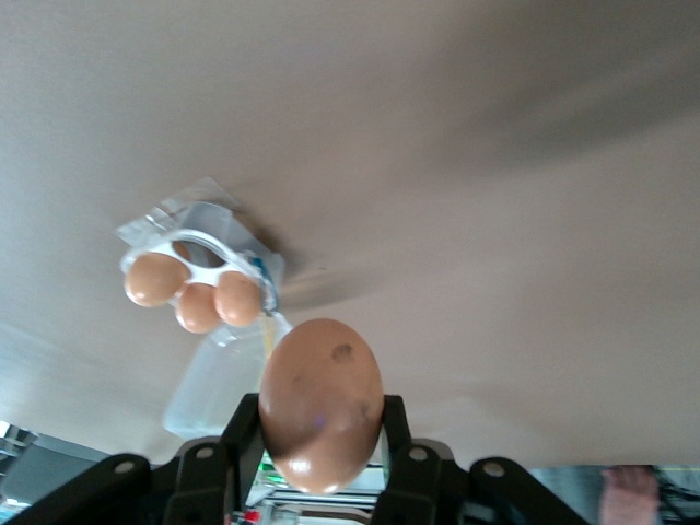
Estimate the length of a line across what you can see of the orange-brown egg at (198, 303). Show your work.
Real span ~ 4.0 cm
Edge pixels: (198, 283), (198, 333)
Apparent span = 333 - 283 = 50 px
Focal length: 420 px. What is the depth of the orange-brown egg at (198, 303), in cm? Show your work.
Distance from the camera = focal length * real span / apparent span = 420 * 4.0 / 50 = 33.6 cm
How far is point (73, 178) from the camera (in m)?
0.316
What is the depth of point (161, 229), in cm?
34.2
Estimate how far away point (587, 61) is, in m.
0.195
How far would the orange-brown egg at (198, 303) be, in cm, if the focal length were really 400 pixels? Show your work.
Distance from the camera = focal length * real span / apparent span = 400 * 4.0 / 50 = 32.0 cm
